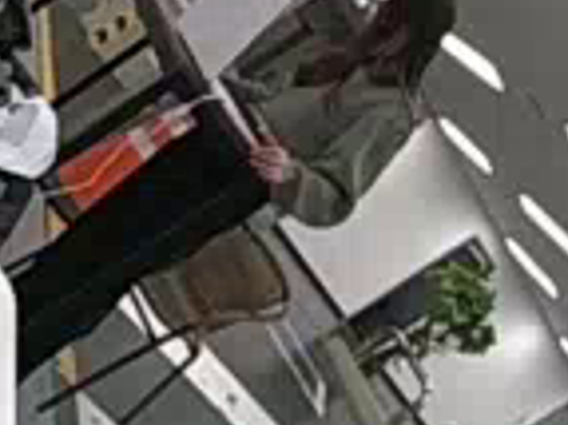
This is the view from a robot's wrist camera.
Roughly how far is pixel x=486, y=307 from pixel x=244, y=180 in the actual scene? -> 5.92 m
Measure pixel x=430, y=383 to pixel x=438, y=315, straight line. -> 0.57 m
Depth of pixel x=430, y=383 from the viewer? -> 7.52 m
